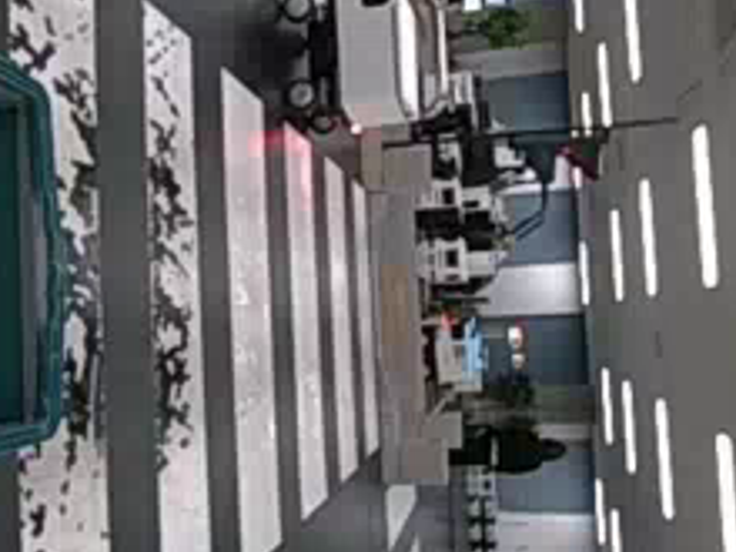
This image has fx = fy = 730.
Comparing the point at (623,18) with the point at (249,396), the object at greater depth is the point at (623,18).
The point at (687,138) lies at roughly 649 centimeters from the camera.
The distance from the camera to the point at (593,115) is 1092 centimeters.
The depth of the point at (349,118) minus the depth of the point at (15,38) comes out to 259 centimeters.
